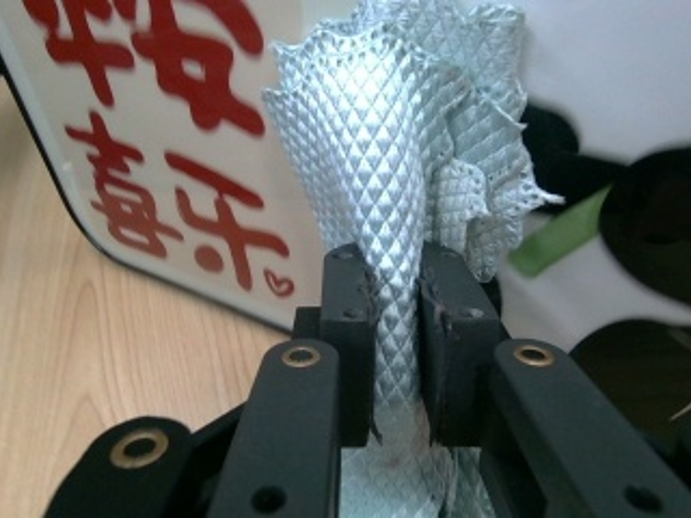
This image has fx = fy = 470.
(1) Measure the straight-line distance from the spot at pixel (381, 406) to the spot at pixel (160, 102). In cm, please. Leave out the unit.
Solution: 10.7
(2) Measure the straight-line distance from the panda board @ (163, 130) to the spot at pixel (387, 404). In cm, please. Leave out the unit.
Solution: 10.8
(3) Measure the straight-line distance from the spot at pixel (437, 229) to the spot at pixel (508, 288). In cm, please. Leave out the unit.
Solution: 1.9
